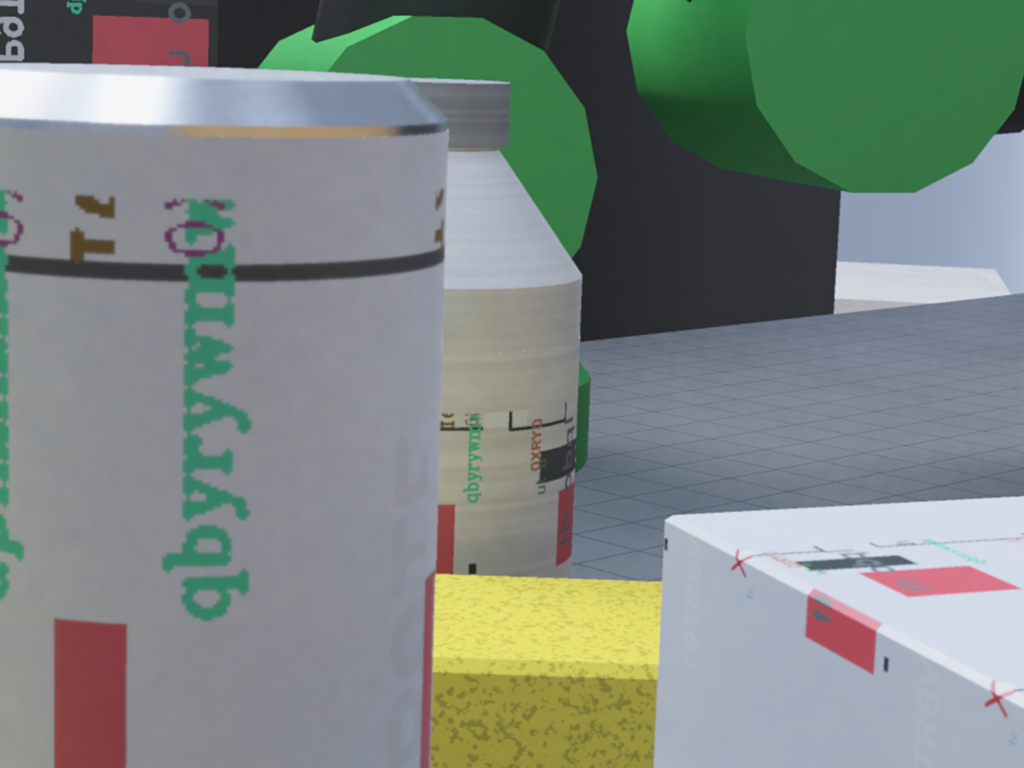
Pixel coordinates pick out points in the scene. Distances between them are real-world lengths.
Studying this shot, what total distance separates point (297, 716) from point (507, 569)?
0.23m

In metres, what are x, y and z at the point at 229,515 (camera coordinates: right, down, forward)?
(-0.026, 0.012, 0.200)

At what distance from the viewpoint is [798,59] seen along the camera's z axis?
2.129ft

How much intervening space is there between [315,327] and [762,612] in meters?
0.08

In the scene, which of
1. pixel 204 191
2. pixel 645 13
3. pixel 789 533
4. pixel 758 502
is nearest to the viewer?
pixel 204 191

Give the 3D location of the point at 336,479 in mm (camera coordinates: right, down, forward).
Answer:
(-17, 9, 205)

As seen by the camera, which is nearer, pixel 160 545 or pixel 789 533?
pixel 160 545

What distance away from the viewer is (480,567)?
43.6 centimetres

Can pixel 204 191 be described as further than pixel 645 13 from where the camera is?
No

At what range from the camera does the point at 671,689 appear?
286 millimetres

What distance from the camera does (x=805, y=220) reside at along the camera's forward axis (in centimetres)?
143.1

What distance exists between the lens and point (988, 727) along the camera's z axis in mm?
217

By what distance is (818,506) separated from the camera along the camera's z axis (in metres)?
0.66

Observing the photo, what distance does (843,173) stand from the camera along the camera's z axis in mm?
659

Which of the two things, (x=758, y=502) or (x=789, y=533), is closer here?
(x=789, y=533)

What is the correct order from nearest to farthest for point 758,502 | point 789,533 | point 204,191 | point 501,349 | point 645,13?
point 204,191, point 789,533, point 501,349, point 758,502, point 645,13

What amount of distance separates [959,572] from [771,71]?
1.325 feet

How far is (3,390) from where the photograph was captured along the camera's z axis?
0.20m

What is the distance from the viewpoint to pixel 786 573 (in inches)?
10.13

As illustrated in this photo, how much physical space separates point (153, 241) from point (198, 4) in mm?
418

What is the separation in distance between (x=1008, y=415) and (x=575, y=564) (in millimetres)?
312

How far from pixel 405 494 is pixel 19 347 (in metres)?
0.04

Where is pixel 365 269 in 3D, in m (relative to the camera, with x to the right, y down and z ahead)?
(-0.014, -0.011, 0.204)
